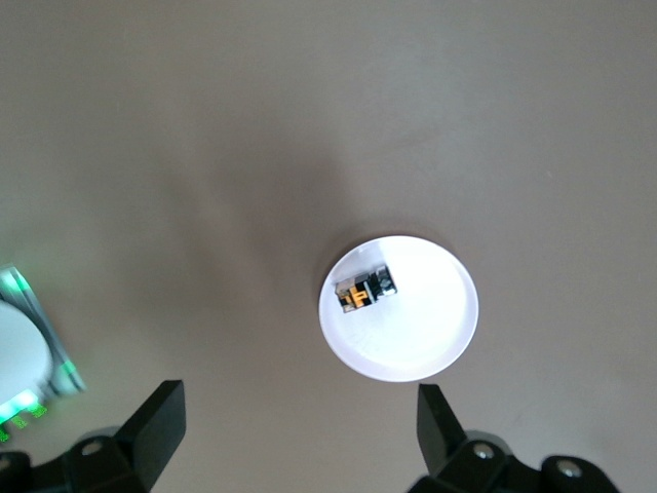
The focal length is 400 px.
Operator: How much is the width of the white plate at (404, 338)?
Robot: Around 18.7 cm.
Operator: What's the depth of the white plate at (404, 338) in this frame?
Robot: Around 49.2 cm.
